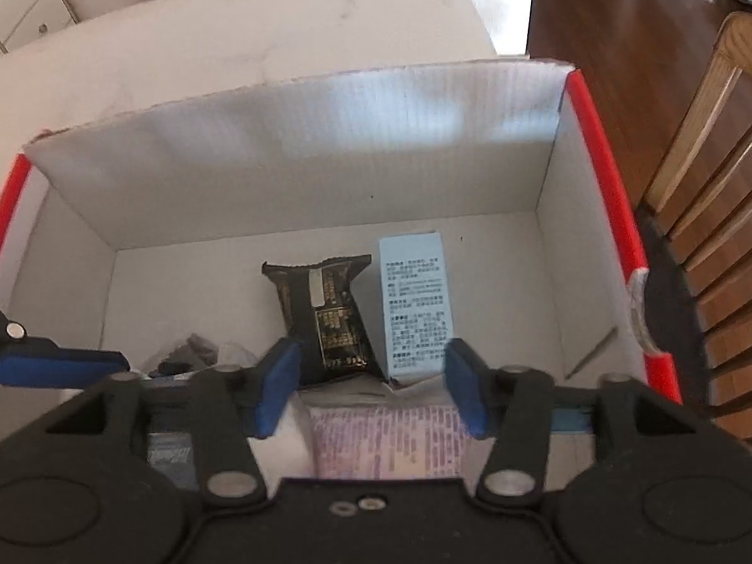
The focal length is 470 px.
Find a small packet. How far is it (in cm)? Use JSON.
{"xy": [314, 296], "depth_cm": 22.1}
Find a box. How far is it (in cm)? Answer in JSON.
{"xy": [132, 233], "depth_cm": 27.0}
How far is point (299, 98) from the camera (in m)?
0.193
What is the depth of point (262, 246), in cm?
27.5
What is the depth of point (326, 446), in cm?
17.8
